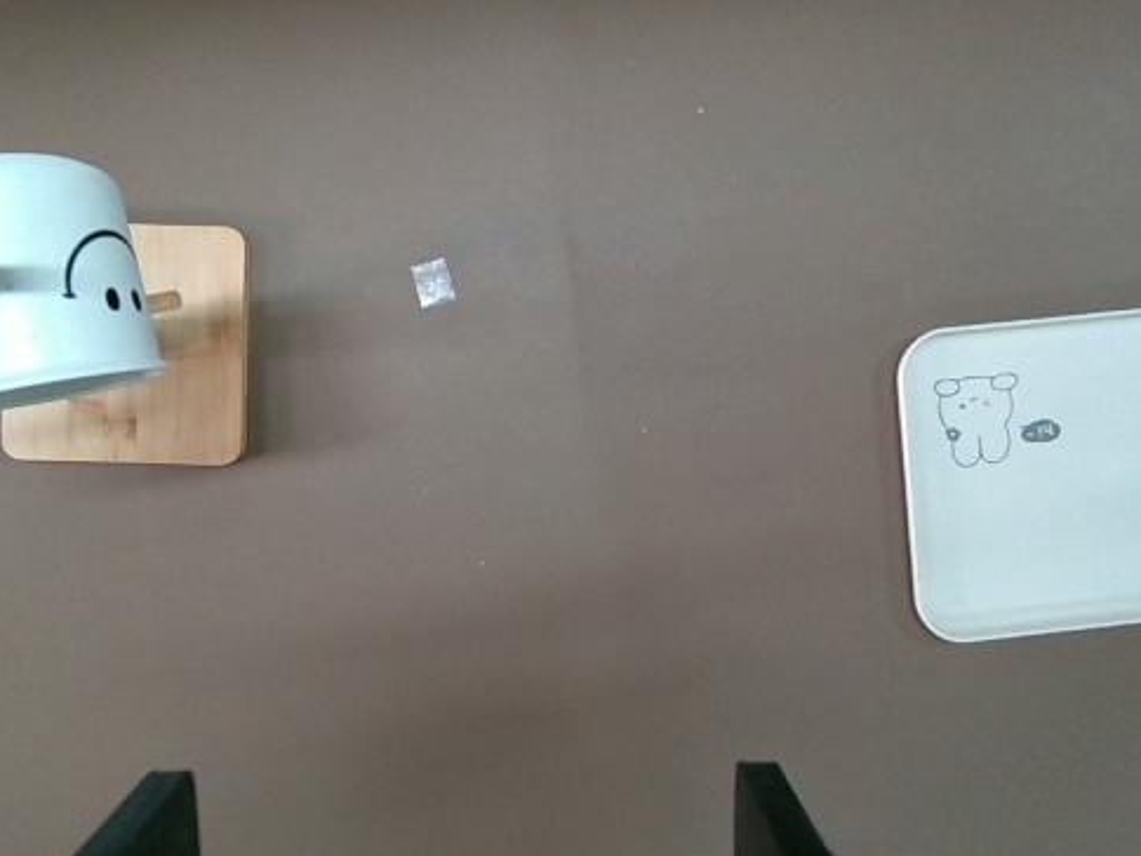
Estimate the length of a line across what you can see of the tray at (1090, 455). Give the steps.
Physical size ≈ 21.9 cm
Edge pixels: (1080, 315), (1111, 624)
Size in the image = √((1111 - 1080)² + (624 - 315)²) = 311 px
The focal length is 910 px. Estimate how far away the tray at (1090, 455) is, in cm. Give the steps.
Depth = focal length · physical size / size in the image = 910 · 21.9 / 311 = 64.1 cm
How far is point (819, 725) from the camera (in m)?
0.640
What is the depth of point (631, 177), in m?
0.622
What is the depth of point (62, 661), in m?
0.627
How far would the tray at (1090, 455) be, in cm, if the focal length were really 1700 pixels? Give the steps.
Depth = focal length · physical size / size in the image = 1700 · 21.9 / 311 = 119.7 cm
